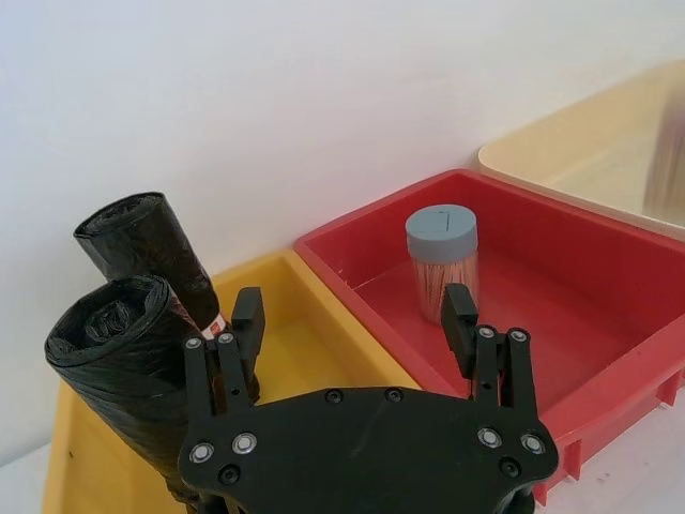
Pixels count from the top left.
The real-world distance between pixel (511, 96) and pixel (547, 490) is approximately 364 mm.
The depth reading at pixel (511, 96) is 432 mm.
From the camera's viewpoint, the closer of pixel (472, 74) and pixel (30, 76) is pixel (30, 76).
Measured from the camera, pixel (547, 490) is 222 mm away.
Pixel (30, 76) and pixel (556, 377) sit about 375 mm from each other.
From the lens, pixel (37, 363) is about 310 mm away.
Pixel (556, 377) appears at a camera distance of 283 mm.
